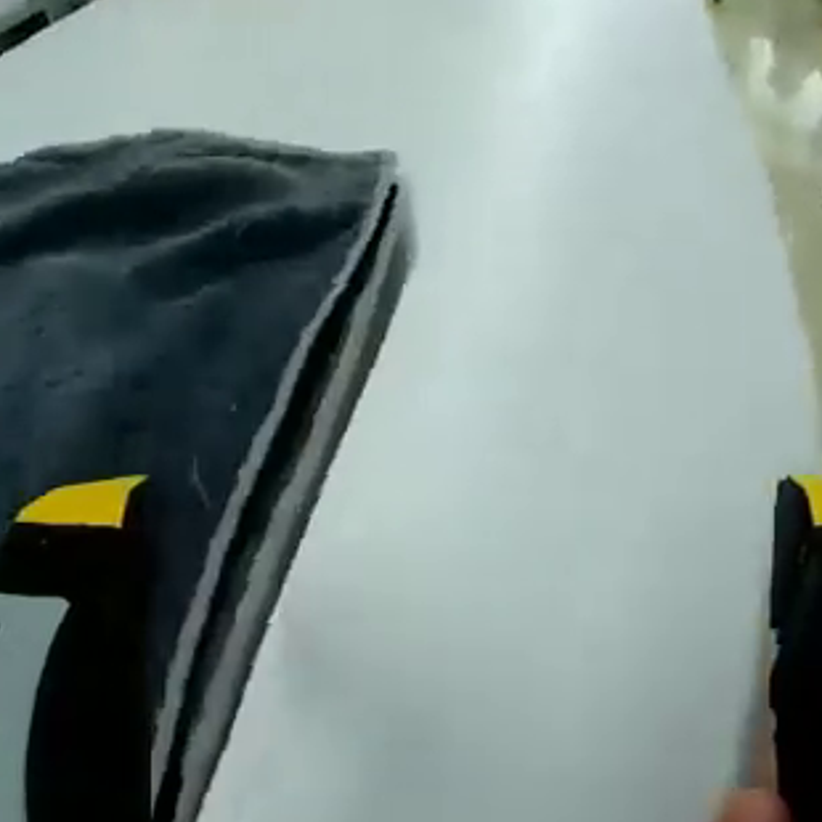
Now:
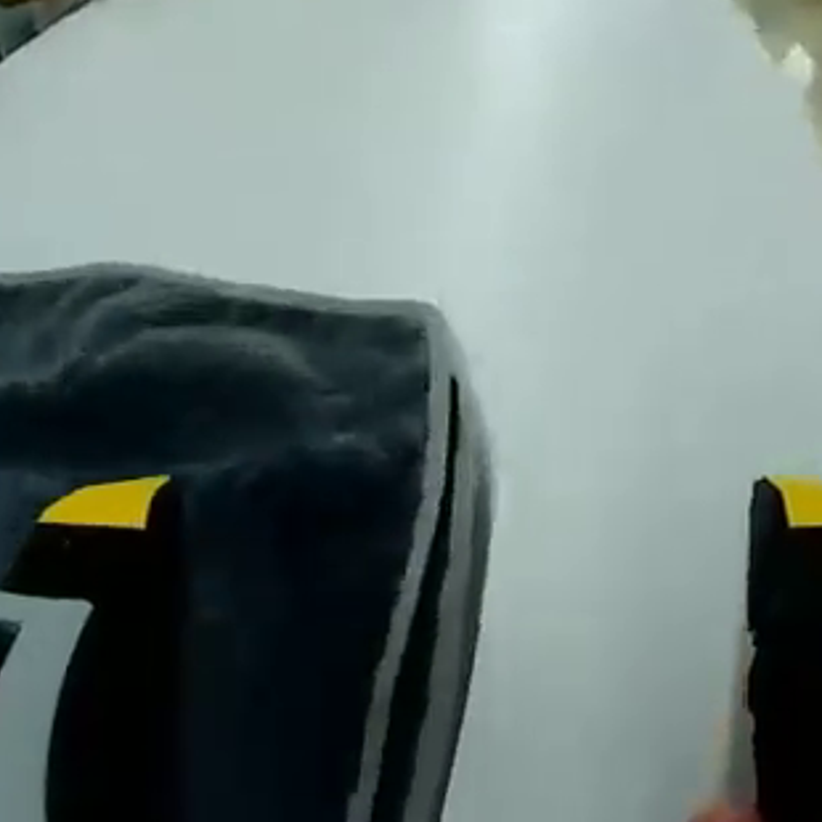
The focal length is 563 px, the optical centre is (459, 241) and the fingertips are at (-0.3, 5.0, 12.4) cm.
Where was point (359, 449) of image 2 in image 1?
[319, 207]
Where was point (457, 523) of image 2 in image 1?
[378, 262]
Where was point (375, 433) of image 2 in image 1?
[334, 202]
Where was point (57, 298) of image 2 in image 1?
[115, 153]
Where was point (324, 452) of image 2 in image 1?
[294, 208]
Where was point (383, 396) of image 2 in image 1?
[345, 188]
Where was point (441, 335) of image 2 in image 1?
[393, 167]
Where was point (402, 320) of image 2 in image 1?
[368, 158]
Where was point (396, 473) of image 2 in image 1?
[342, 221]
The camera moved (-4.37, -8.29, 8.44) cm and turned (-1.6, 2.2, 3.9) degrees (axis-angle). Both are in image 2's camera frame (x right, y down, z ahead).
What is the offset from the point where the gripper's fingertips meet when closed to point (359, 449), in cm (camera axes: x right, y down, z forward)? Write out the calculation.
Same point in image 1: (319, 207)
Lens distortion: small
Without the rotation = (319, 207) rotated by (1.6, -2.2, -3.9) degrees = (293, 201)
Shift in y = 201 − 449 = -248 px
Pixels from centre = 201 − 241 = -40 px
Depth = (focal length × move down − pixels from centre × move ahead) ÷ shift = (563 × (-8.29) − (-40) × 8.44) ÷ (-248) = (-4667.27 − (-337.6)) ÷ (-248) = -4329.67 ÷ (-248) = 17.5 cm
Right of the camera ≈ -3.3 cm
Down from the camera ≈ 6.9 cm
Offset = (right, down, depth) − fingertips = (-3.3, 6.9, 17.5) − (-0.3, 5.0, 12.4) = (-3.0, 1.9, 5.1) cm
If I closed now, would that point be between the fingertips? no
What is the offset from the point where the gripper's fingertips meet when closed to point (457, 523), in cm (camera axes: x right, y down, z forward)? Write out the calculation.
Same point in image 1: (378, 262)
Lens distortion: too large to triangulate
Depth by eye ≈ 15.9 cm
Right of the camera ≈ -0.1 cm
Down from the camera ≈ 8.8 cm
Offset = (right, down, depth) − fingertips = (-0.1, 8.8, 15.9) − (-0.3, 5.0, 12.4) = (0.2, 3.8, 3.5) cm
If I closed now, would that point be between the fingertips? no
